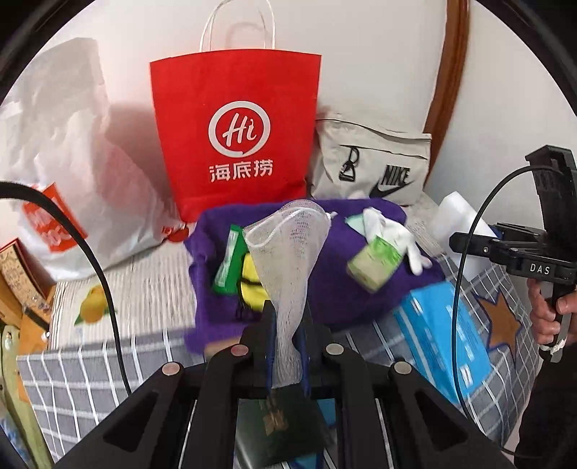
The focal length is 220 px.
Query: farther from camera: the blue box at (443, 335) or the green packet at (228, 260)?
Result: the green packet
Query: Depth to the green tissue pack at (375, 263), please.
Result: around 288 millimetres
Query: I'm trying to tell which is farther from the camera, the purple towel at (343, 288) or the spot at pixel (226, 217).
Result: the spot at pixel (226, 217)
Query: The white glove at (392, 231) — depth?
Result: around 310 millimetres
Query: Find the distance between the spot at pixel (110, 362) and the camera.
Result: around 172 millimetres
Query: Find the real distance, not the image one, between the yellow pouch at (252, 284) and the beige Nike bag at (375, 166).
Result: around 310 millimetres
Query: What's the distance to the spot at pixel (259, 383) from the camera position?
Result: around 64 millimetres
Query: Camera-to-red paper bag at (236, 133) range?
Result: around 269 millimetres
